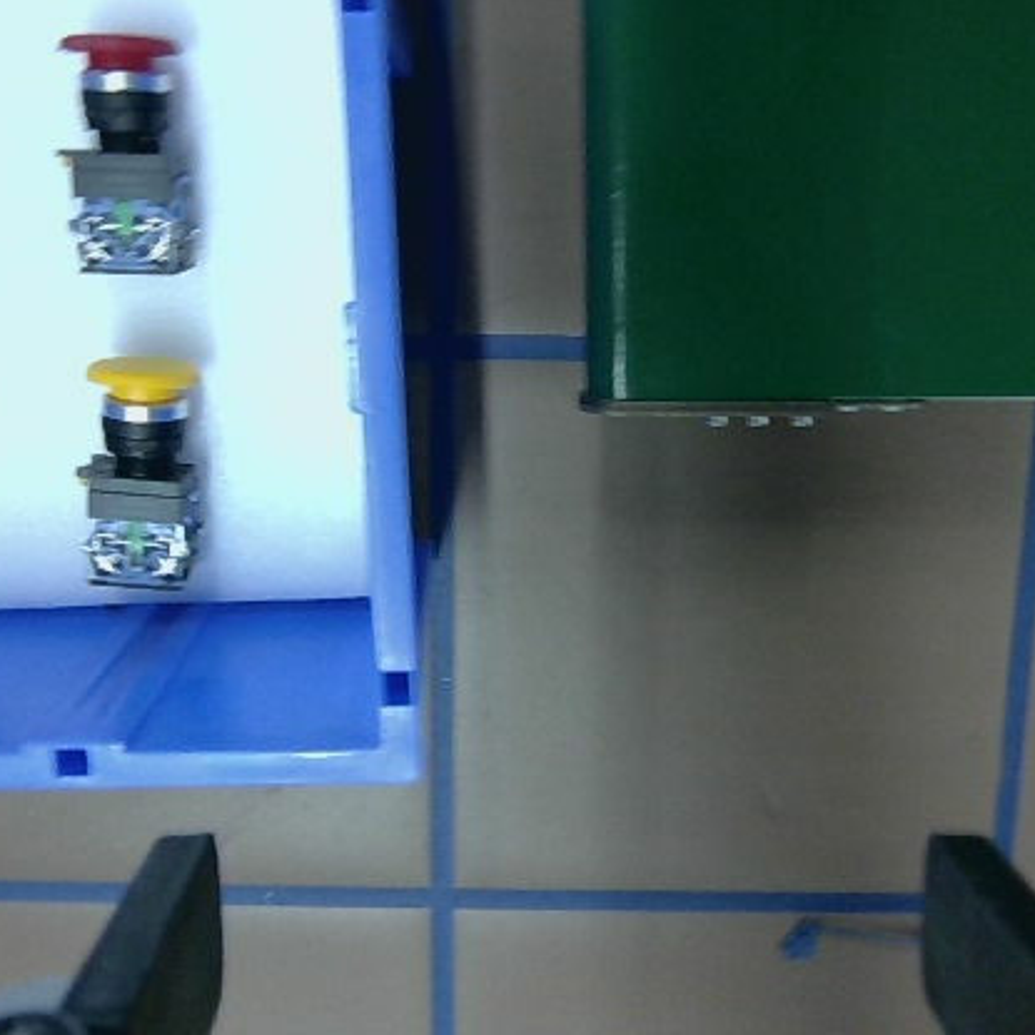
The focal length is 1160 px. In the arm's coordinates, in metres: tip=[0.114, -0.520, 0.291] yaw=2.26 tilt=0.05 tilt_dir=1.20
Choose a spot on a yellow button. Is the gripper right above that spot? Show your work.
Yellow button: pixel (140, 380)
Where the gripper would land: (511, 467)
Error right in the image ≈ -0.126 m
Error up in the image ≈ 0.043 m
Image right, in the arm's axes = (cos(yaw), sin(yaw)) = (cos(2.26), sin(2.26)) = (-0.636, 0.772)
Image up, in the arm's axes = (-sin(yaw), cos(yaw)) = (-0.772, -0.636)
Move = error right × image right + error up × image up = -0.126 × (-0.636, 0.772) + 0.043 × (-0.772, -0.636) = (0.047, -0.125) m
Target = tip + move = (0.114, -0.520) + (0.047, -0.125) = (0.161, -0.645) m
Distance to move = √(0.047² + (-0.125)²) = 0.134 m
Lined up (within 0.02 m)? 0.134 ≥ 0.02, so no
